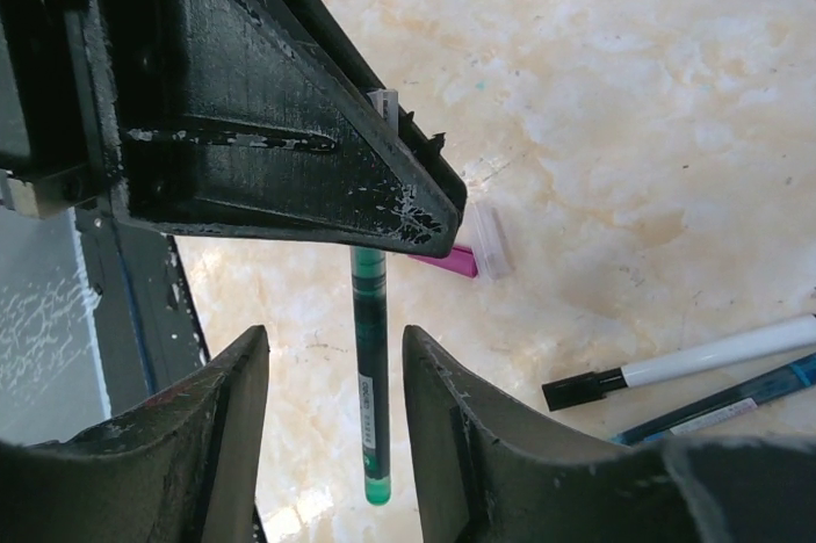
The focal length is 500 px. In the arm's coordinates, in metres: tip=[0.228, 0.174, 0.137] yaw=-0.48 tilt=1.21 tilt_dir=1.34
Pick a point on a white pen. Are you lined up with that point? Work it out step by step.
White pen: pixel (806, 331)
Where the gripper would land if lowered vertically: (482, 364)
Error right in the picture ≈ 0.123 m
Error up in the picture ≈ 0.006 m
Picture right, in the arm's axes = (cos(yaw), sin(yaw)) = (cos(-0.48), sin(-0.48)) = (0.887, -0.462)
Picture up, in the arm's axes = (-sin(yaw), cos(yaw)) = (0.462, 0.887)
Move = error right × picture right + error up × picture up = 0.123 × (0.887, -0.462) + 0.006 × (0.462, 0.887) = (0.112, -0.052) m
Goal = tip + move = (0.228, 0.174) + (0.112, -0.052) = (0.340, 0.122) m
Length of the move = √(0.112² + (-0.052)²) = 0.123 m
Lined up (within 0.02 m)? 0.123 ≥ 0.02, so no
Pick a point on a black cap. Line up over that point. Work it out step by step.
Black cap: pixel (579, 389)
Where the gripper would land if lowered vertically: (482, 364)
Error right in the picture ≈ 0.046 m
Error up in the picture ≈ -0.013 m
Picture right, in the arm's axes = (cos(yaw), sin(yaw)) = (cos(-0.48), sin(-0.48)) = (0.887, -0.462)
Picture up, in the arm's axes = (-sin(yaw), cos(yaw)) = (0.462, 0.887)
Move = error right × picture right + error up × picture up = 0.046 × (0.887, -0.462) + (-0.013) × (0.462, 0.887) = (0.035, -0.033) m
Goal = tip + move = (0.228, 0.174) + (0.035, -0.033) = (0.263, 0.141) m
Length of the move = √(0.035² + (-0.033)²) = 0.048 m
Lined up to begin with (within 0.02 m)? 0.048 ≥ 0.02, so no
